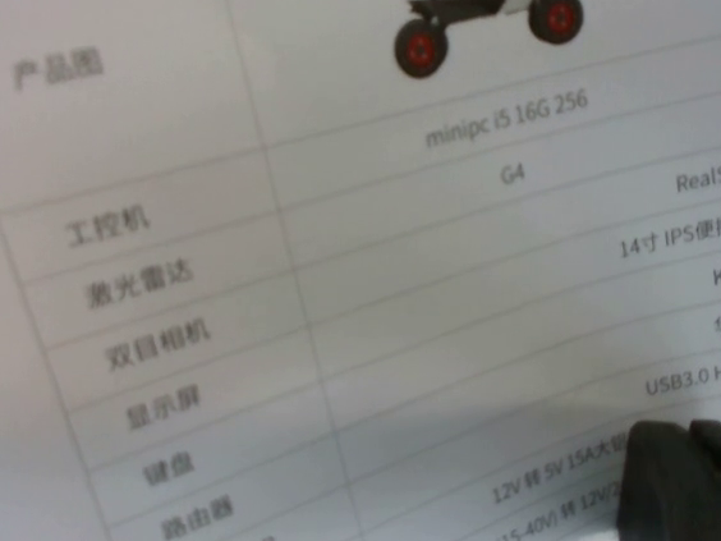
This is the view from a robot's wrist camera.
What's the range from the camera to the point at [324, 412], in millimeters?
106mm.
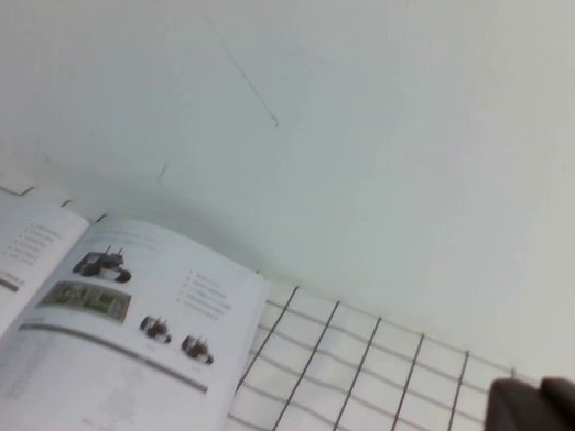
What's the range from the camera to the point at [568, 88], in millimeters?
511mm.
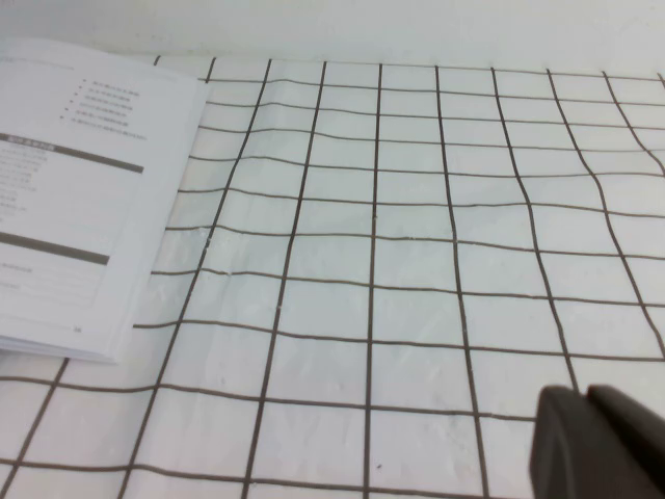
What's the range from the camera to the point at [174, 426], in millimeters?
277mm.
